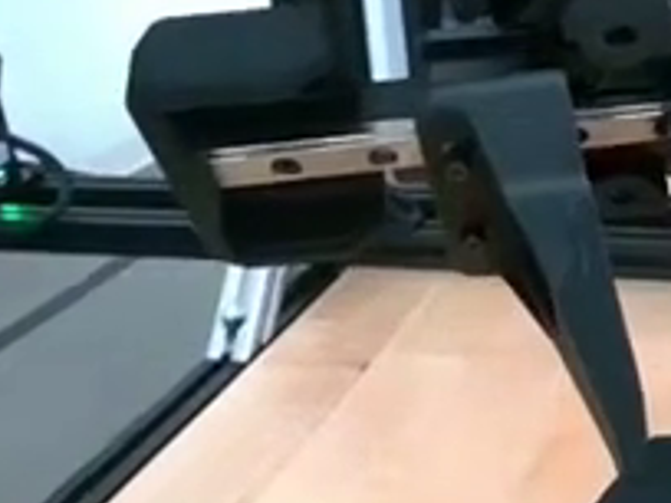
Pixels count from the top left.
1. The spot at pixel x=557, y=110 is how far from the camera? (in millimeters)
185
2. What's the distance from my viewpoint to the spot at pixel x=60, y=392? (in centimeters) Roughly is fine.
229
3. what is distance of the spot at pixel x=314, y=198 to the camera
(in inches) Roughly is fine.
8
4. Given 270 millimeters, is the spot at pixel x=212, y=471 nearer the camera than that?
Nope
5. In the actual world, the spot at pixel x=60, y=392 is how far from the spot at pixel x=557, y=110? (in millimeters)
2202
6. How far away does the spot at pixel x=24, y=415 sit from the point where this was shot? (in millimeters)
2228
